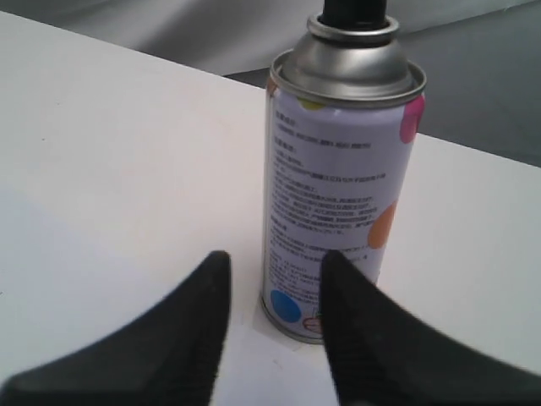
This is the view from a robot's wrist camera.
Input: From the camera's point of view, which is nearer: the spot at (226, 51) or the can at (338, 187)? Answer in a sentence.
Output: Between the spot at (226, 51) and the can at (338, 187), the one closer to the camera is the can at (338, 187).
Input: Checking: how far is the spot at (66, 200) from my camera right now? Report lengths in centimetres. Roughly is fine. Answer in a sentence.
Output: In this image, the depth of the spot at (66, 200) is roughly 29 centimetres.
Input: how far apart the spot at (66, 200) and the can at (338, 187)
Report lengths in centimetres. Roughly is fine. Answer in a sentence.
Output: A straight line from the spot at (66, 200) to the can at (338, 187) would be 22 centimetres long.
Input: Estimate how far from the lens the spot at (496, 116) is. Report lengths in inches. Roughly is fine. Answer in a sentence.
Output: Along the camera's viewing axis, the spot at (496, 116) is 24 inches out.
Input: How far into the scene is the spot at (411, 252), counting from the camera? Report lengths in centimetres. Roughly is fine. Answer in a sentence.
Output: The distance from the camera to the spot at (411, 252) is 27 centimetres.
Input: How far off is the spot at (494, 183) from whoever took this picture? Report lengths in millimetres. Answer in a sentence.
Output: From the viewpoint of this photo, the spot at (494, 183) is 332 millimetres away.
